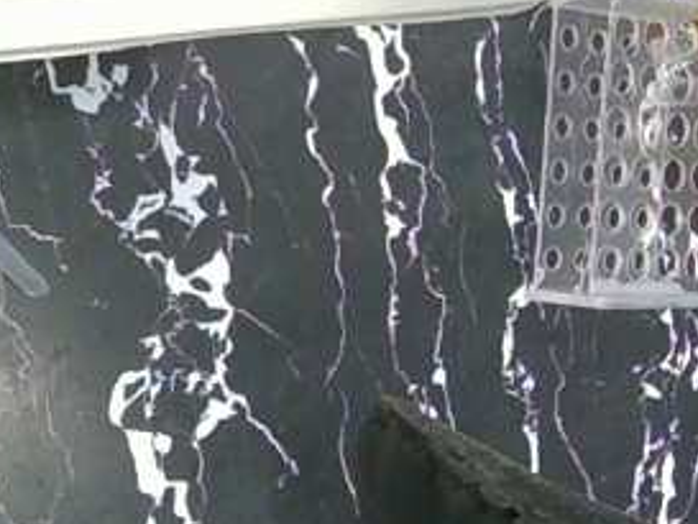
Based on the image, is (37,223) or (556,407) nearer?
(37,223)

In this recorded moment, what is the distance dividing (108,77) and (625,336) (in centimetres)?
29.3

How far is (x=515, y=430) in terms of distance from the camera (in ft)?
1.701

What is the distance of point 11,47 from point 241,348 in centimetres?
23.1

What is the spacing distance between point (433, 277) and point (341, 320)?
0.051 meters

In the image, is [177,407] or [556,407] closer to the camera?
[177,407]

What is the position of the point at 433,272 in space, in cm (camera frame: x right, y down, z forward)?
(3.2, 0.4, 48.0)

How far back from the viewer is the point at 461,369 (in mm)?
495

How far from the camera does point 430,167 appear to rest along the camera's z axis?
1.555ft

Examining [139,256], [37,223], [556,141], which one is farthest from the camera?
[556,141]

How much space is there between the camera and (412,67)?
1.523 feet

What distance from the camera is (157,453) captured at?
39.8cm

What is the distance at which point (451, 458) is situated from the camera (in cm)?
12.2

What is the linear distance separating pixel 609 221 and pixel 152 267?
0.746ft

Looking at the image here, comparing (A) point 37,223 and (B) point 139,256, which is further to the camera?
(B) point 139,256

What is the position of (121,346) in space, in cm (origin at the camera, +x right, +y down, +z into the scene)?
(-8.0, 3.0, 38.5)

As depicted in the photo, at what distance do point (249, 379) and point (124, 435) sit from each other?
56mm

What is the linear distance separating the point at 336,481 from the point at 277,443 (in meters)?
0.035

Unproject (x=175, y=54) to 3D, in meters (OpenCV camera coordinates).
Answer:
(-0.062, -0.073, 0.391)

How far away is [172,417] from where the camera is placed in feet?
1.317

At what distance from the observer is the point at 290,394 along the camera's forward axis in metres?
0.436

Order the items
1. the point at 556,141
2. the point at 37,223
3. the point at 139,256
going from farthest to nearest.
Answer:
1. the point at 556,141
2. the point at 139,256
3. the point at 37,223

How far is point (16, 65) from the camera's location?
351 mm
